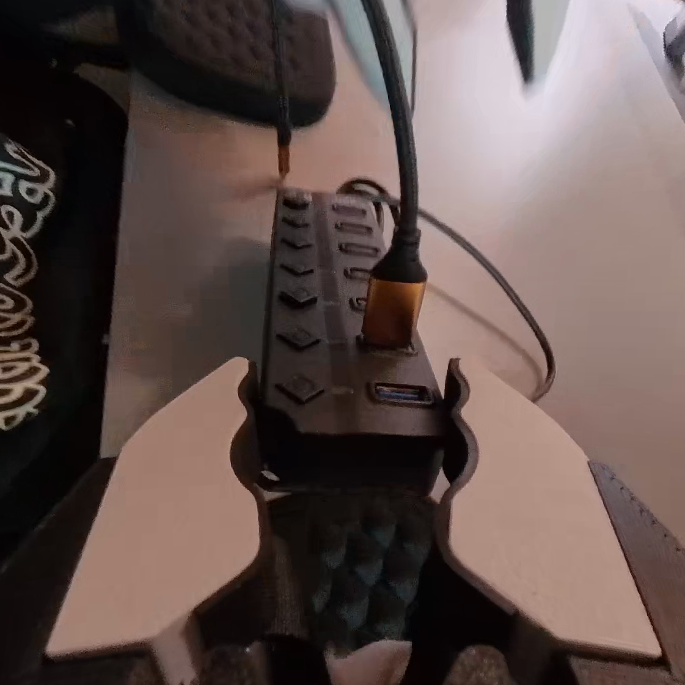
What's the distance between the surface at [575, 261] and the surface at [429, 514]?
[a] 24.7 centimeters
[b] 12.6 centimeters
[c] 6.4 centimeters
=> [a]
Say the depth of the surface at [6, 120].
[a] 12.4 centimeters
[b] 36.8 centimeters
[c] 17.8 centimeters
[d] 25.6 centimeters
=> [d]
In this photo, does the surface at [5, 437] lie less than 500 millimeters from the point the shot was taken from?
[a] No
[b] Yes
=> [b]
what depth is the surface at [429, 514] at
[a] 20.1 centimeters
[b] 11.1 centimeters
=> [a]
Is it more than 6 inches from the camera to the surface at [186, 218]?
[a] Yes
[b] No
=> [a]
